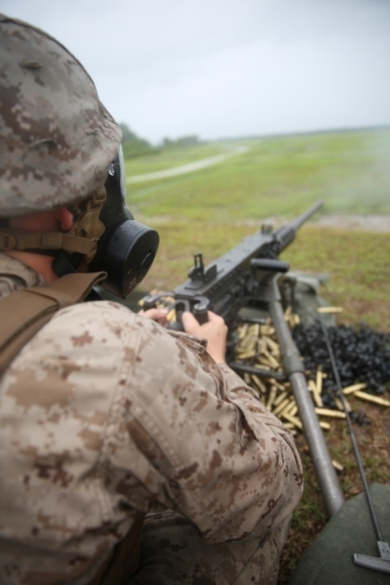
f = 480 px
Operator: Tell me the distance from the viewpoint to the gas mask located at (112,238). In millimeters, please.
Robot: about 732 mm
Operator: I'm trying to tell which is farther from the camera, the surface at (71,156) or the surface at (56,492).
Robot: the surface at (71,156)
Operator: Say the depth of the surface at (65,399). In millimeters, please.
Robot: about 500 mm
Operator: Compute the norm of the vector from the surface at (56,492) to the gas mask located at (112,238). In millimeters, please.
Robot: about 374 mm
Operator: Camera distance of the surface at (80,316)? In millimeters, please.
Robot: about 533 mm
